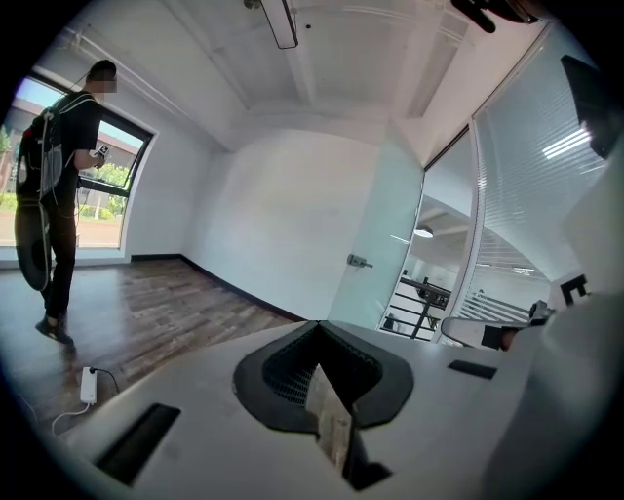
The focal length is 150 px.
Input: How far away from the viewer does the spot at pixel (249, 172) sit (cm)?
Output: 185.8 cm
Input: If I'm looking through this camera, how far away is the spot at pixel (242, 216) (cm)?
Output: 187.7 cm
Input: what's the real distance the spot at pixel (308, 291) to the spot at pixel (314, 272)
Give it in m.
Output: 0.243 m
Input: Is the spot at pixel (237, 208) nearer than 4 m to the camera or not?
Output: yep
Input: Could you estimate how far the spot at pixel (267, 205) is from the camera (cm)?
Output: 181.3 cm
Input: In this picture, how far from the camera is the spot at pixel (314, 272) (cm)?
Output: 173.1 cm
